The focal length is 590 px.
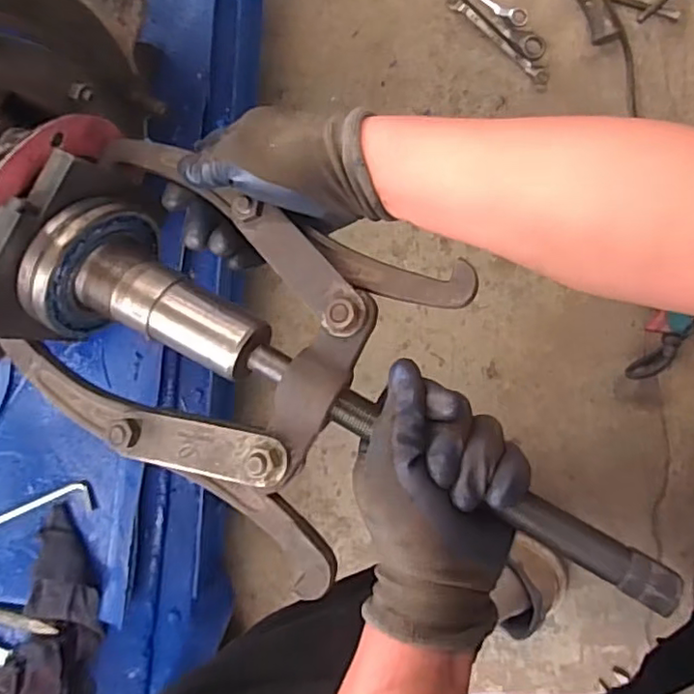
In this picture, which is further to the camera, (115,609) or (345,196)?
(115,609)

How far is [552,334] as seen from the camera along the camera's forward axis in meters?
0.783

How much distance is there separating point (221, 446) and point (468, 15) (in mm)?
690

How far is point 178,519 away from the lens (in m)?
0.729

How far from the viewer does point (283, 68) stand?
2.838 ft

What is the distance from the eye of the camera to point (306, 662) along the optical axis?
1.539 ft

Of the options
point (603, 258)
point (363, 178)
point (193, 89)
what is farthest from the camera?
point (193, 89)

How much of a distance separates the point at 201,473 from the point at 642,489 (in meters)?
0.616

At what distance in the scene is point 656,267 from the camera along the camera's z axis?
27.4cm

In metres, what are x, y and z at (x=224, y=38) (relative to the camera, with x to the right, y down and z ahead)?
(-0.136, -0.358, 0.652)

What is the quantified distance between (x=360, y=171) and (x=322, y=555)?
0.785ft

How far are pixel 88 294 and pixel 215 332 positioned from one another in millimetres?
95

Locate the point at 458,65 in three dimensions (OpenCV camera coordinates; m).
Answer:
(0.164, -0.410, 0.784)

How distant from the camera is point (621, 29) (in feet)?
2.309

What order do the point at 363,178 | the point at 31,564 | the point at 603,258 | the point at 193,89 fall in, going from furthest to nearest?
the point at 31,564
the point at 193,89
the point at 363,178
the point at 603,258

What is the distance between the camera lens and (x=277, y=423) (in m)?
0.390

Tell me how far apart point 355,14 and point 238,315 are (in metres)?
0.647

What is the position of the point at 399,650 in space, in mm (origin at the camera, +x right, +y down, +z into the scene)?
(33, 157, 341)

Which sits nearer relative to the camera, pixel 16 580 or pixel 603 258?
pixel 603 258

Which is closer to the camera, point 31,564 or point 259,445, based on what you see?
point 259,445

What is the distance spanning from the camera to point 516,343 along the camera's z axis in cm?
80.2

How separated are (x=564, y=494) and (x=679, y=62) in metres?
0.603

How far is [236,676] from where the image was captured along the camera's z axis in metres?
0.461
